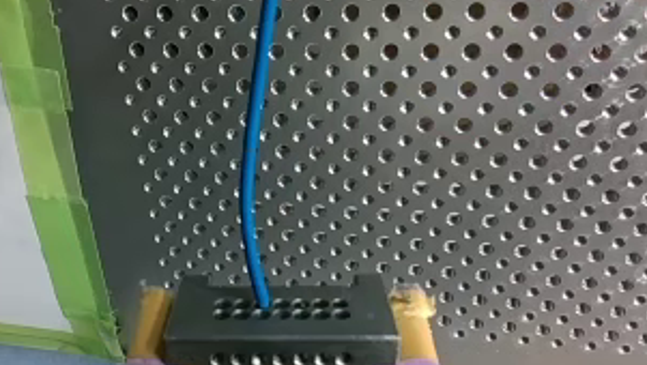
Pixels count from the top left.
**Question:** Pixel x=353, y=52 — depth in centimetres? Tell me briefly.
**Answer:** Roughly 34.7 centimetres.

**Question:** Guess how far the worktop located at x=514, y=157 is from the lens. Use centimetres. Tell me briefly.
**Answer:** About 36.1 centimetres.

**Question:** how far away is the worktop located at x=514, y=157 from the black connector located at x=274, y=338
Use centimetres. Tell me briefly.
**Answer:** Somewhere around 28.1 centimetres.

**Question:** what is distance of pixel x=476, y=299 to the camera
Use centimetres. Tell me briefly.
**Answer:** 41.8 centimetres, roughly.

**Question:** Tell me how far into the scene the black connector located at x=274, y=338 sits, measured from the camera. Use centimetres. Tell me briefly.
**Answer:** 10.6 centimetres from the camera.

**Question:** Can you see whether pixel x=613, y=106 or pixel x=31, y=136 is farther from the camera? Tell me briefly.
**Answer:** Pixel x=31, y=136.

**Question:** Between pixel x=590, y=132 and pixel x=7, y=205, which is at greater depth? Tell me briefly.
**Answer:** Pixel x=7, y=205, by depth.

**Question:** What's the camera depth reading for pixel x=491, y=344 in centimetres? Tell me briefly.
**Answer:** Close to 43.0 centimetres.

